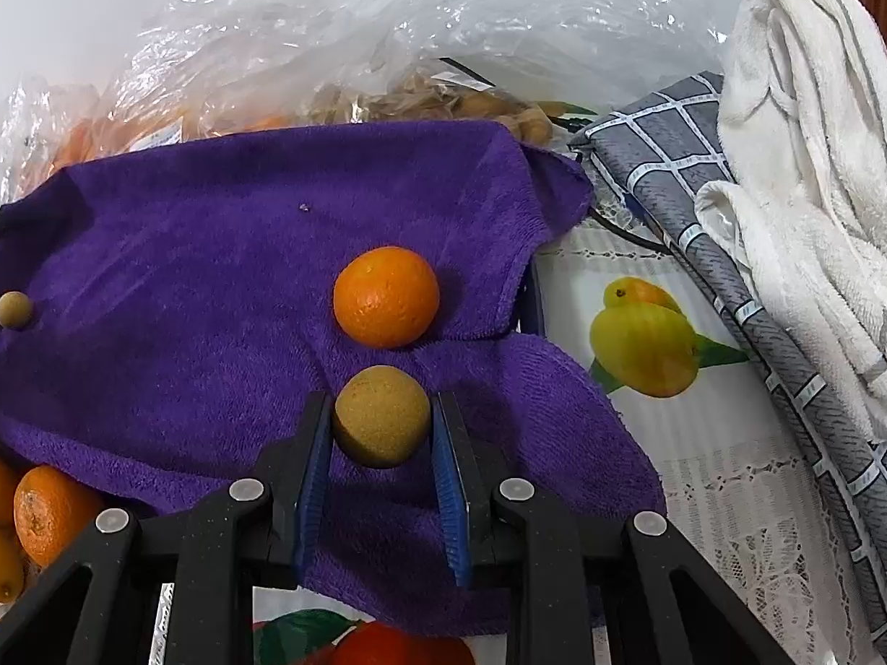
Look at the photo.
Which half of the picture would contain the part of the grey checked cloth @ [667, 164], left or right, after a flip that keeps the top and bottom edges where they are? Answer: left
Does the grey checked cloth @ [667, 164] come before or after the image centre in a right-to-left scan? Answer: before
